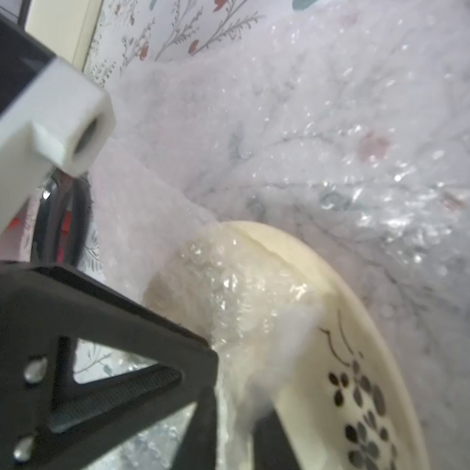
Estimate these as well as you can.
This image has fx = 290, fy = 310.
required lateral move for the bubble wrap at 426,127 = Right.
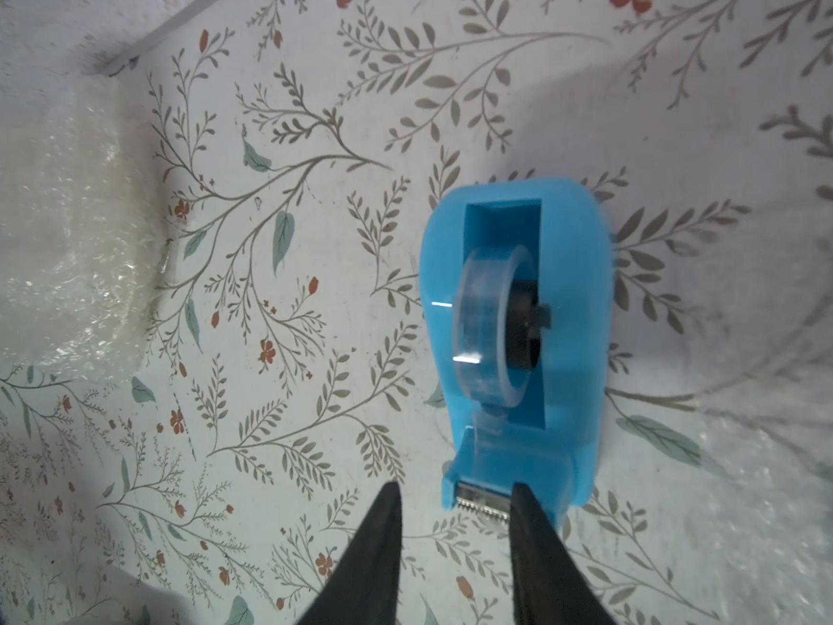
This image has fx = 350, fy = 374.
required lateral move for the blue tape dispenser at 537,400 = Right.
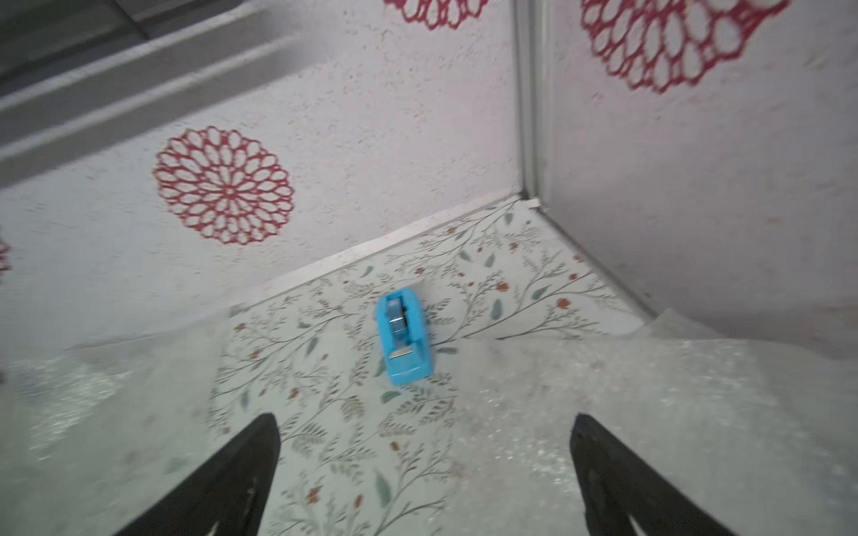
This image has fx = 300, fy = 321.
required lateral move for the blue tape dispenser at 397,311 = Left.
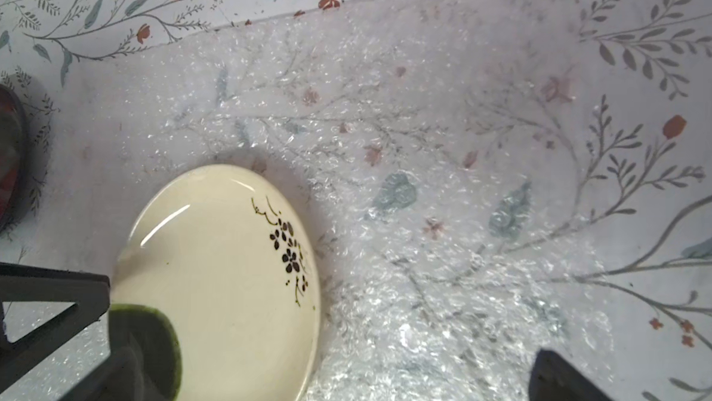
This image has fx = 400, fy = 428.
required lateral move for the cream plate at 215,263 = Left.
